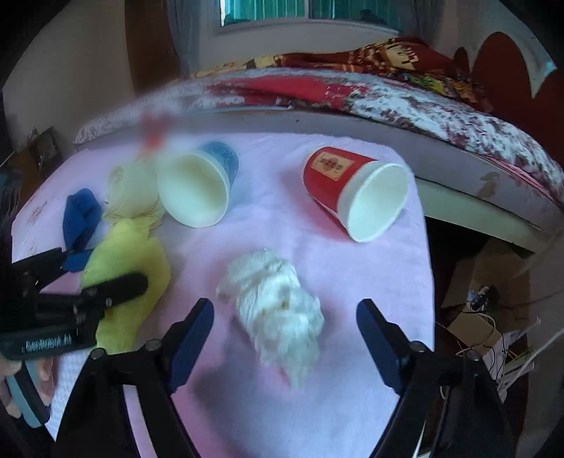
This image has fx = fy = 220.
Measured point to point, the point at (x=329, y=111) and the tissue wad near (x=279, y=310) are 37.6 cm apart.
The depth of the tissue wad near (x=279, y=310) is 10.3 cm.
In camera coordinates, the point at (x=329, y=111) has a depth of 34.1 cm.
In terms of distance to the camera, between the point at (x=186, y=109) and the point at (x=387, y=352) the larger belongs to the point at (x=186, y=109).
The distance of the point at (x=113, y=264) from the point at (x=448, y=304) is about 77.1 cm.
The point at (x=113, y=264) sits 11.9 cm from the camera.
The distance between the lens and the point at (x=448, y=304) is 51.5 cm.
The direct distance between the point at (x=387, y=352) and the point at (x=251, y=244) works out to 13.4 cm.
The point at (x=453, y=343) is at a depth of 46.5 cm.
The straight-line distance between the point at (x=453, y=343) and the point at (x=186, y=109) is 98.7 cm.
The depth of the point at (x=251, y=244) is 17.9 cm.
